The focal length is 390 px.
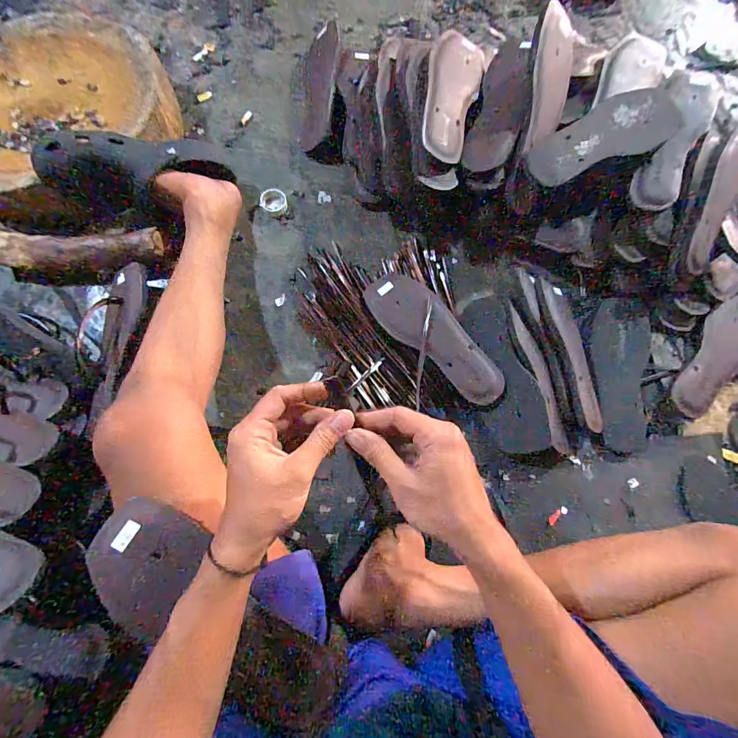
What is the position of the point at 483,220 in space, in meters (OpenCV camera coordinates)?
(0.178, -0.230, 0.603)

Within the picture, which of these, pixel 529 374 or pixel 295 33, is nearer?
pixel 529 374

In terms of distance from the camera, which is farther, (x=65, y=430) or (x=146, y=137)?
(x=146, y=137)

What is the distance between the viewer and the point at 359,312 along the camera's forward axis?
608 millimetres

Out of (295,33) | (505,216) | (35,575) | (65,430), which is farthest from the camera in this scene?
(295,33)

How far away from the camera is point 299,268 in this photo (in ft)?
2.09

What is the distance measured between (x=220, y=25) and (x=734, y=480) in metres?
1.22

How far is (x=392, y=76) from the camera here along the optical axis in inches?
23.14

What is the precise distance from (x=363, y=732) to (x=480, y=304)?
53.7 cm

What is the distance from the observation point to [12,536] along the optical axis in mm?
394

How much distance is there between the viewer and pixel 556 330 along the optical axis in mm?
589

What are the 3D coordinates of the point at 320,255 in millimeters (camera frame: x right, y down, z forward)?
(-80, -189, 644)

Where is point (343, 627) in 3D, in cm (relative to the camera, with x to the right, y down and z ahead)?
(-2.7, 27.4, 41.2)

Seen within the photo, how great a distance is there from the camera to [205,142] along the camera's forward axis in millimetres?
658

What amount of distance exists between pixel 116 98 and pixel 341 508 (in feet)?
2.36

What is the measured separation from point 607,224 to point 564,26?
0.27 m

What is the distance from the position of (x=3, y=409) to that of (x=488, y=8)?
1121mm

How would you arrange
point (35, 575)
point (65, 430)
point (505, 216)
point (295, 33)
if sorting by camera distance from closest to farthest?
1. point (35, 575)
2. point (65, 430)
3. point (505, 216)
4. point (295, 33)

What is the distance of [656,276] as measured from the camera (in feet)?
1.98

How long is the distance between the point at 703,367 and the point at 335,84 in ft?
2.47

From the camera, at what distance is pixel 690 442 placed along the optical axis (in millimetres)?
602

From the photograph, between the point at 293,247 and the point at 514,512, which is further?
the point at 293,247

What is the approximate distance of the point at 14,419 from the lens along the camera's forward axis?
0.50 metres
